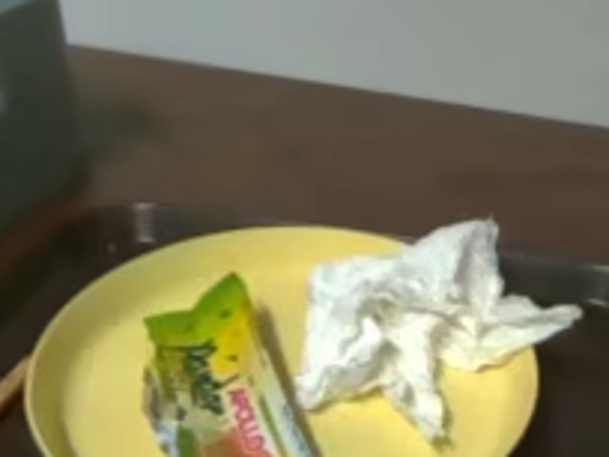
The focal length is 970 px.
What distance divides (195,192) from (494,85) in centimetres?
21.1

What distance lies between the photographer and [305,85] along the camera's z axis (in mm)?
652

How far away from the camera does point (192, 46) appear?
0.68m

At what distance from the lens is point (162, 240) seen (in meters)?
0.47

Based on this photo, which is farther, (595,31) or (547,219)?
(595,31)

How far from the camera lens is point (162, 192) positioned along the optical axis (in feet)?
1.72

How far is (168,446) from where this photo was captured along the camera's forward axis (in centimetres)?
32.0

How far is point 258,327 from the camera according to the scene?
0.41 m

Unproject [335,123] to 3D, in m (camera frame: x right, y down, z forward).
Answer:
(0.021, -0.064, 0.599)

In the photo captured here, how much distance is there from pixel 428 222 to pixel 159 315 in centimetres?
15.7

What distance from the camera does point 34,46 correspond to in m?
0.50

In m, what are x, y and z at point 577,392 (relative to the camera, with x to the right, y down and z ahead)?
(0.108, 0.064, 0.370)

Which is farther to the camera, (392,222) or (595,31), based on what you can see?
(595,31)

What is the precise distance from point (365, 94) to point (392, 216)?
0.544ft

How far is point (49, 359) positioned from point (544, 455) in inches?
7.29

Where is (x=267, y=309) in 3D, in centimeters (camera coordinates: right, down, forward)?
(-1.4, 3.4, 41.6)

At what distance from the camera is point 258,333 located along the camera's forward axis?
0.40 m

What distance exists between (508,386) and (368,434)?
0.05 metres

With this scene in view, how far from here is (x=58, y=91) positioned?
0.52 metres

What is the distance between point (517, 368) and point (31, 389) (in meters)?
0.17
